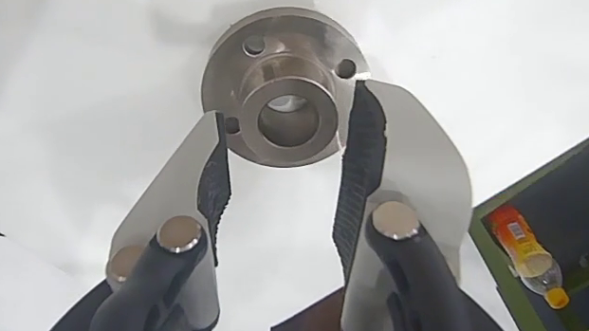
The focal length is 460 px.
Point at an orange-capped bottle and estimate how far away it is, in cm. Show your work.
Location: (527, 248)
Opposite edges: (494, 212), (562, 306)
Apparent size = √((562 - 494)² + (306 - 212)²) = 116 px
True size ≈ 20.7 cm
Distance = focal length × true size / apparent size = 460 × 20.7 / 116 = 82.1 cm
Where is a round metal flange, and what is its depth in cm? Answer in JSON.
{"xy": [281, 102], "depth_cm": 13.9}
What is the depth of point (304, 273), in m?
0.21
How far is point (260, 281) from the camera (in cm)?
21.3
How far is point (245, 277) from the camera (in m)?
0.21
